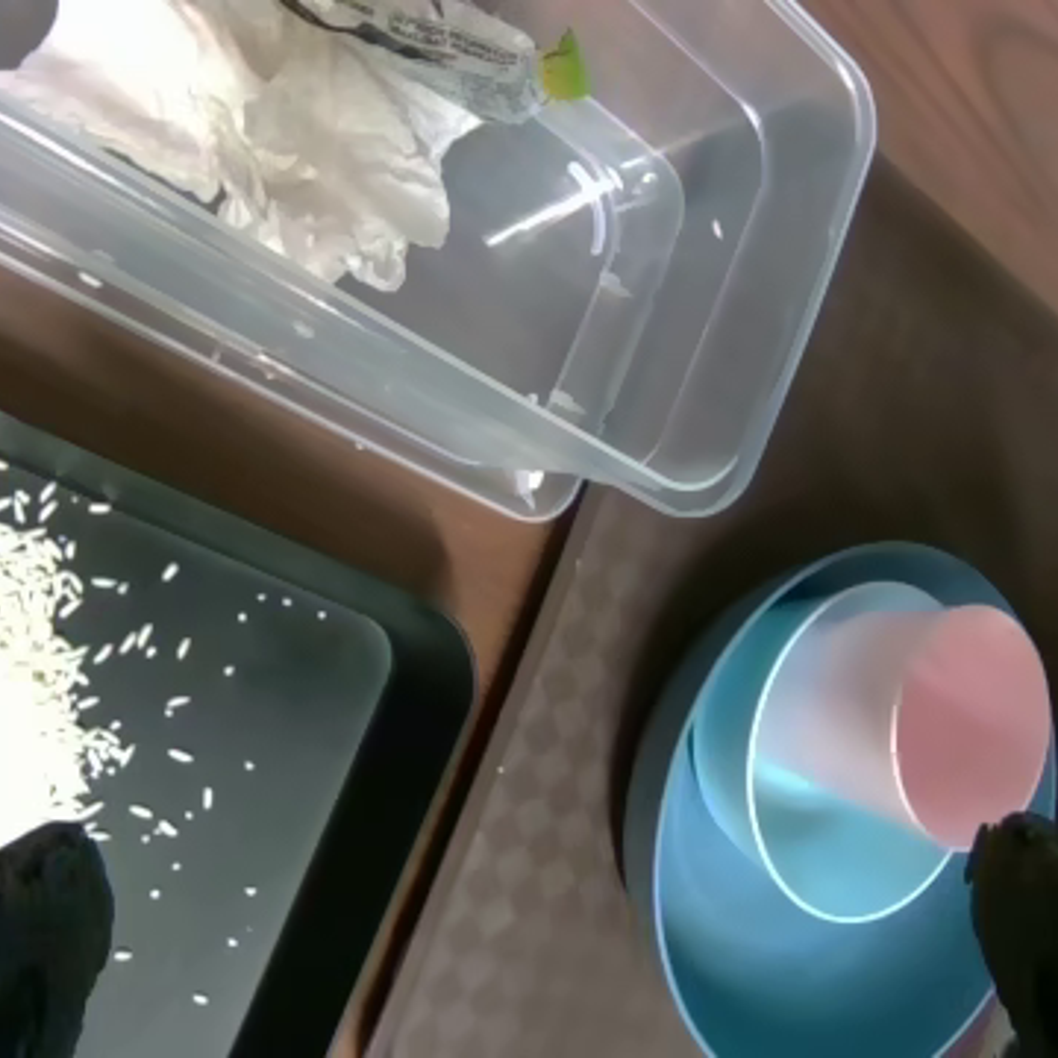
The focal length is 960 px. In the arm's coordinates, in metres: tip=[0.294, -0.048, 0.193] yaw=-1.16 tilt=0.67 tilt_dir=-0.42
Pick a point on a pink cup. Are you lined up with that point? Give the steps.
Pink cup: at (909, 692)
Where the gripper would land if lowered vertically: (170, 635)
Error right in the image ≈ 0.191 m
Error up in the image ≈ -0.017 m
Image right, in the arm's axes = (cos(yaw), sin(yaw)) = (cos(-1.16), sin(-1.16)) = (0.399, -0.917)
Image up, in the arm's axes = (-sin(yaw), cos(yaw)) = (0.917, 0.399)
Move = error right · image right + error up · image up = 0.191 · (0.399, -0.917) + (-0.017) · (0.917, 0.399) = (0.061, -0.182) m
New position = tip + move = (0.294, -0.048) + (0.061, -0.182) = (0.355, -0.230) m
Length of the move = √(0.061² + (-0.182)²) = 0.192 m
Lined up (within 0.02 m)? 0.192 ≥ 0.02, so no
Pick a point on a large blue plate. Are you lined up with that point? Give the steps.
Large blue plate: at (792, 983)
Where the gripper would land if lowered vertically: (170, 635)
Error right in the image ≈ 0.231 m
Error up in the image ≈ -0.150 m
Image right, in the arm's axes = (cos(yaw), sin(yaw)) = (cos(-1.16), sin(-1.16)) = (0.399, -0.917)
Image up, in the arm's axes = (-sin(yaw), cos(yaw)) = (0.917, 0.399)
Move = error right · image right + error up · image up = 0.231 · (0.399, -0.917) + (-0.150) · (0.917, 0.399) = (-0.045, -0.272) m
New position = tip + move = (0.294, -0.048) + (-0.045, -0.272) = (0.249, -0.320) m
Length of the move = √((-0.045)² + (-0.272)²) = 0.276 m
Lined up (within 0.02 m)? 0.276 ≥ 0.02, so no
